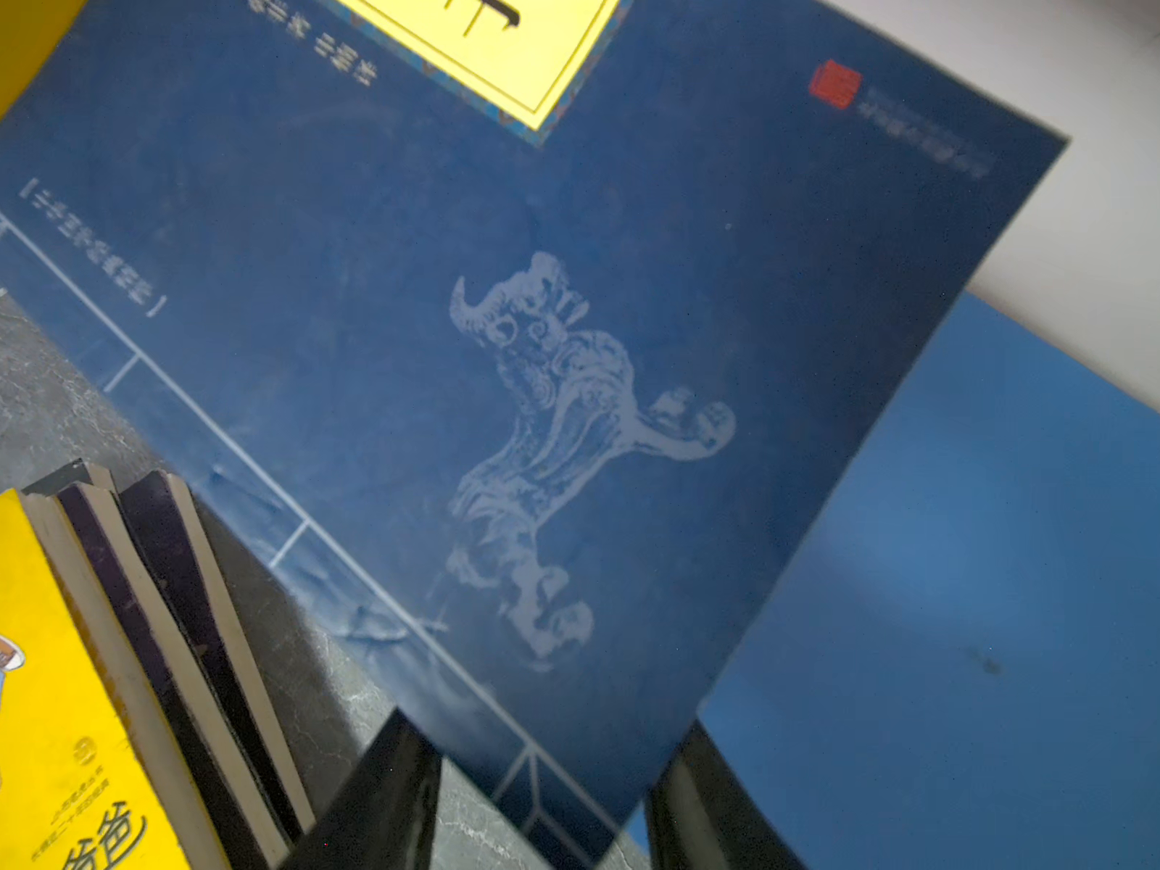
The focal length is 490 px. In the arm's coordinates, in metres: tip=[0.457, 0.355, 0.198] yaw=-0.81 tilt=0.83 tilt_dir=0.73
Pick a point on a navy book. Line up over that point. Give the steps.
Navy book: at (509, 333)
Where the gripper would land: (531, 698)
Error right in the image ≈ -0.005 m
Error up in the image ≈ 0.056 m
Image right, in the arm's axes = (cos(yaw), sin(yaw)) = (cos(-0.81), sin(-0.81)) = (0.689, -0.724)
Image up, in the arm's axes = (-sin(yaw), cos(yaw)) = (0.724, 0.689)
Move = error right × image right + error up × image up = -0.005 × (0.689, -0.724) + 0.056 × (0.724, 0.689) = (0.037, 0.042) m
New position = tip + move = (0.457, 0.355) + (0.037, 0.042) = (0.494, 0.397) m
Length of the move = √(0.037² + 0.042²) = 0.056 m
Lined up to begin with (within 0.02 m)? 0.056 ≥ 0.02, so no
